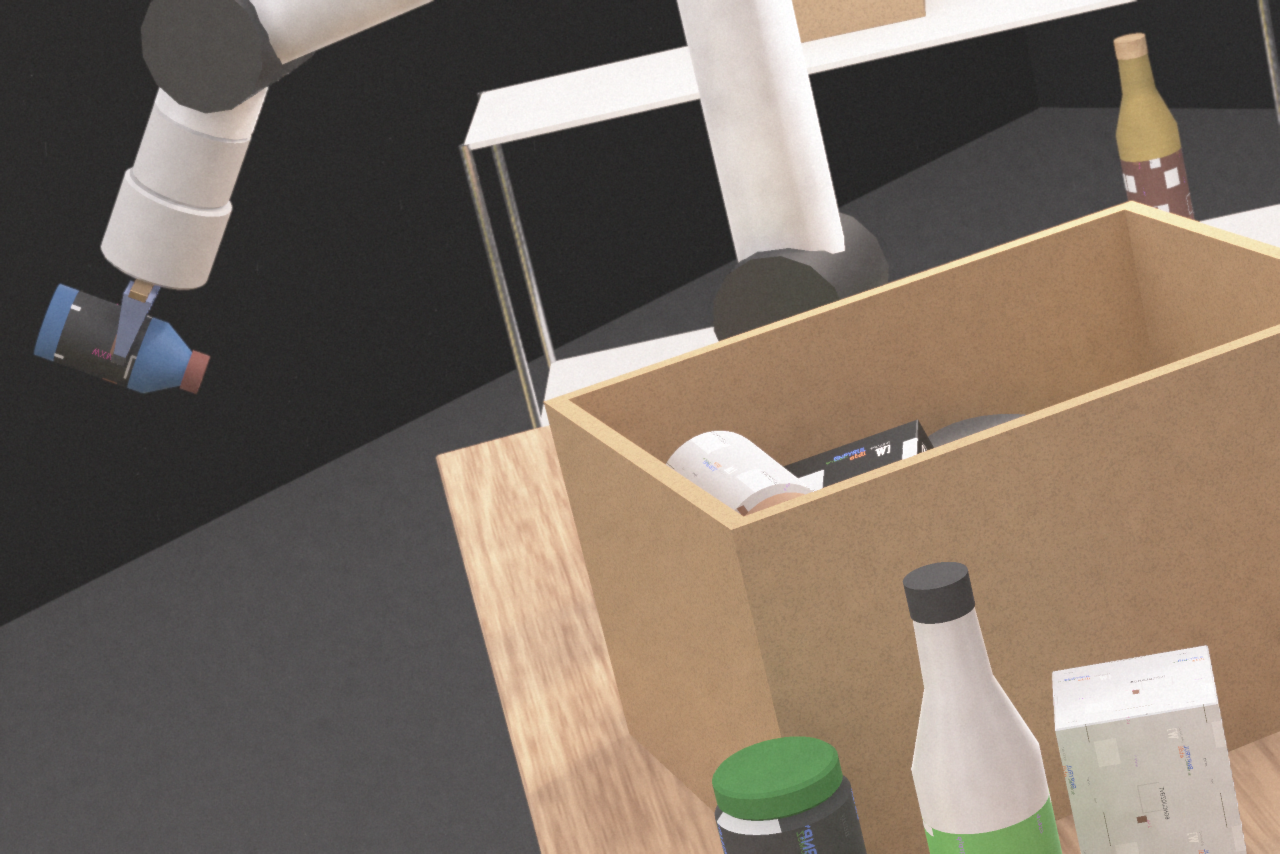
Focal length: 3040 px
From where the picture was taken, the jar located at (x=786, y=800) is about 4.8 ft away.
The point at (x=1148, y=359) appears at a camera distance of 6.3 ft.
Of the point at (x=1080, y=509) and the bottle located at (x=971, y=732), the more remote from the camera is the point at (x=1080, y=509).
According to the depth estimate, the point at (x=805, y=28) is 9.7 ft from the camera.
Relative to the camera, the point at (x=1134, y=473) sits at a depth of 5.2 ft.
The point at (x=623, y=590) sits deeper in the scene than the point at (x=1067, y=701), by 0.9 ft.
